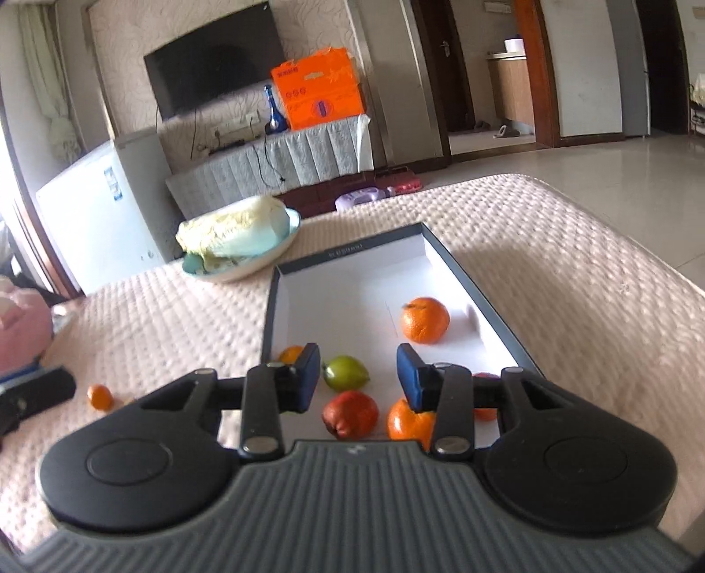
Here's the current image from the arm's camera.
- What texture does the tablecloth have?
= It has a quilted texture of small raised bumps.
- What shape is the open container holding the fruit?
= Rectangular
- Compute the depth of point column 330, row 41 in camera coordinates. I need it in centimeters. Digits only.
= 168.0
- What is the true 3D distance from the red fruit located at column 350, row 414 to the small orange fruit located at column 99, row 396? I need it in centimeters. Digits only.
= 29.3
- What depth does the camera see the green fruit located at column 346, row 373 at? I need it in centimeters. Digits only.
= 22.4
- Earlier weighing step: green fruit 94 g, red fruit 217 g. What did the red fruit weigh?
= The red fruit weighed 217 g.
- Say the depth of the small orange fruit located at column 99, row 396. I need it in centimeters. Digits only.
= 25.7
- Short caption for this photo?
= Robot gripper over a box of fruit
